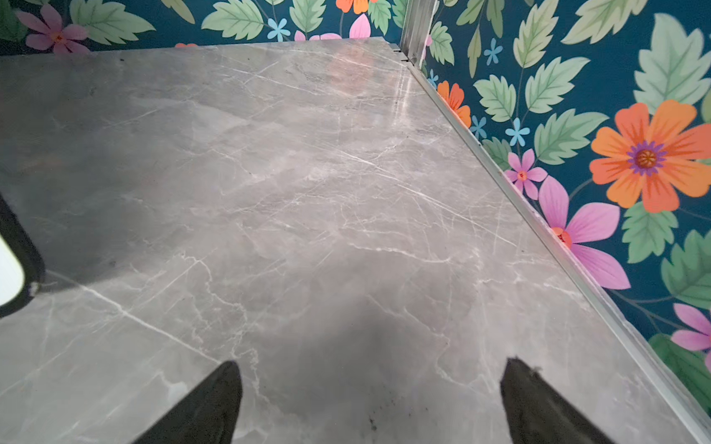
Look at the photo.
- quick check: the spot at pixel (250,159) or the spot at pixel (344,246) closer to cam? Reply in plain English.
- The spot at pixel (250,159) and the spot at pixel (344,246) differ in depth, and the closer of them is the spot at pixel (344,246).
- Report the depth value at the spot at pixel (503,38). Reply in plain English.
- Measured from the camera, the spot at pixel (503,38) is 332 millimeters away.
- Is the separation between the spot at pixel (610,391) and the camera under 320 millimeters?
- yes
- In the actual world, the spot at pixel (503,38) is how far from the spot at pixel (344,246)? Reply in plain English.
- The distance from the spot at pixel (503,38) to the spot at pixel (344,246) is 311 millimeters.
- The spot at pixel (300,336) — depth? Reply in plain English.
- The spot at pixel (300,336) appears at a camera distance of 191 millimeters.
